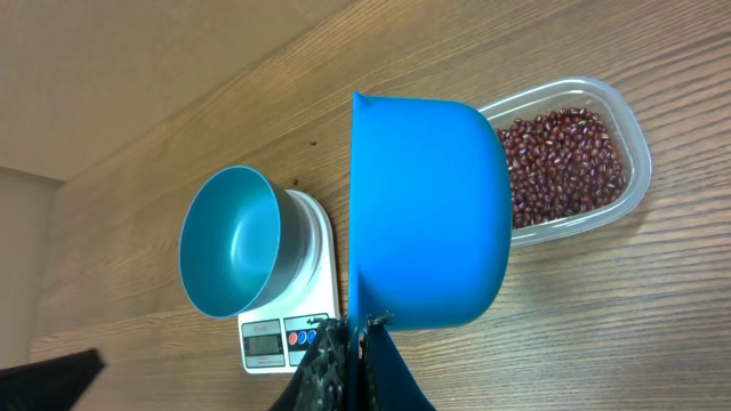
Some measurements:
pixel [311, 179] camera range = 49.2 centimeters.
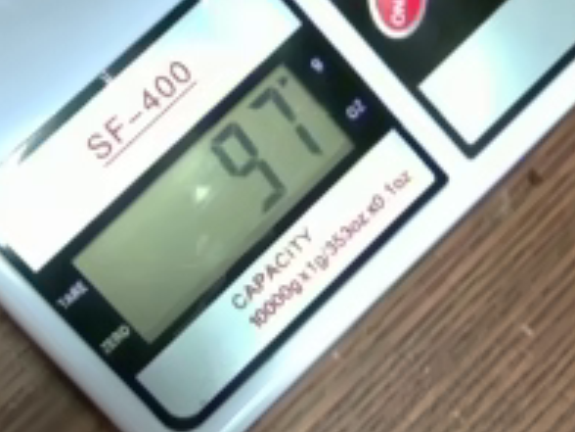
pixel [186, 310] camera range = 16.4 centimeters.
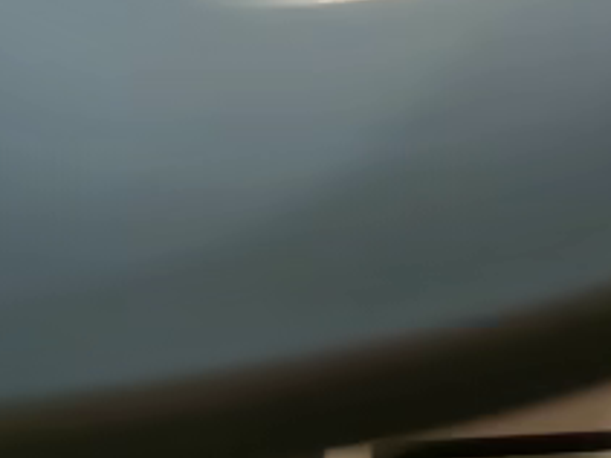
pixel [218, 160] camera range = 10.3 centimeters.
